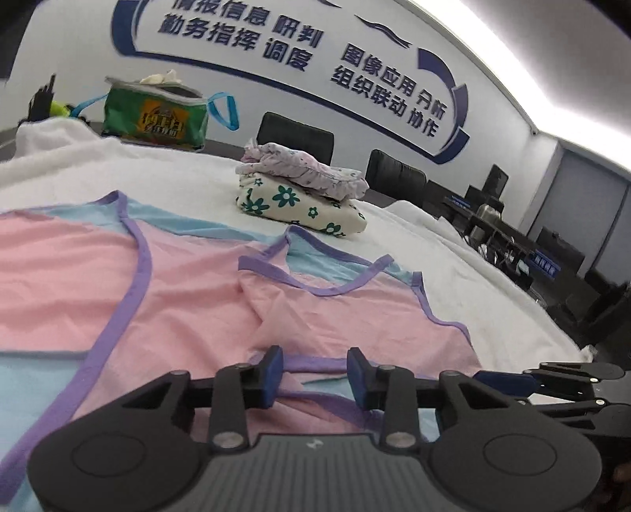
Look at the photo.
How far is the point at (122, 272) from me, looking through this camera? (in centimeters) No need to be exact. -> Somewhere near 18 centimeters.
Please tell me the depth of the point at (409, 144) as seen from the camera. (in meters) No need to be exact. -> It's about 2.87 meters away.
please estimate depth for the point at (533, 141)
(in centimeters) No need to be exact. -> I'd say 315 centimeters.
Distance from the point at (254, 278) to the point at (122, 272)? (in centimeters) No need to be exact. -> 10 centimeters
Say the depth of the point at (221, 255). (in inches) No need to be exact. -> I'd say 9 inches.
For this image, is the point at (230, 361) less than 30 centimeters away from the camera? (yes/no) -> yes
